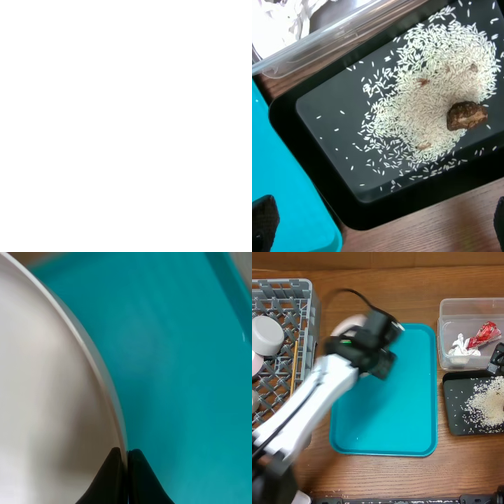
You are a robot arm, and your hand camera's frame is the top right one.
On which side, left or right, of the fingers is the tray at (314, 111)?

left

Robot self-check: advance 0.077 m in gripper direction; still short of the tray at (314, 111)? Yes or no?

Yes

